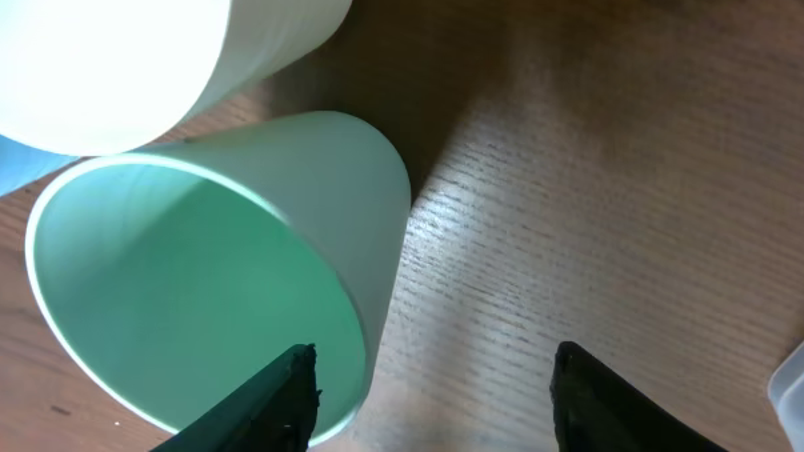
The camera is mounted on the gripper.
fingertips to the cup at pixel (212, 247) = 0.080 meters
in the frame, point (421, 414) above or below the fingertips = below
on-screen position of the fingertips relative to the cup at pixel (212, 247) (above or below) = below
